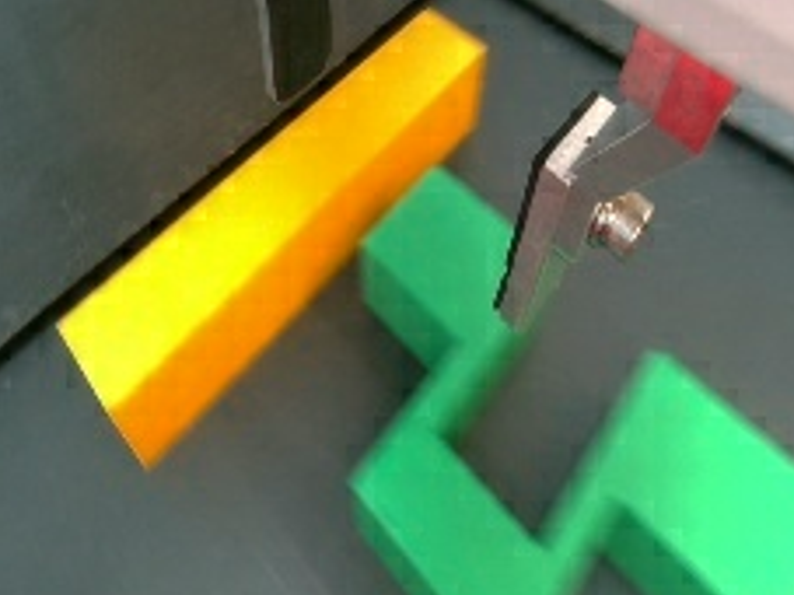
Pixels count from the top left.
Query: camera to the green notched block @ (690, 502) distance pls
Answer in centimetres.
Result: 16cm.
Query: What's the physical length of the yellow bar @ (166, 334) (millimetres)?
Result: 197mm.
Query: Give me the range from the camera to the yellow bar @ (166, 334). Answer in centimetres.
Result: 19cm.
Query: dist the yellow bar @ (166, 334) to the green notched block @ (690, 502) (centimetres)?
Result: 17cm.
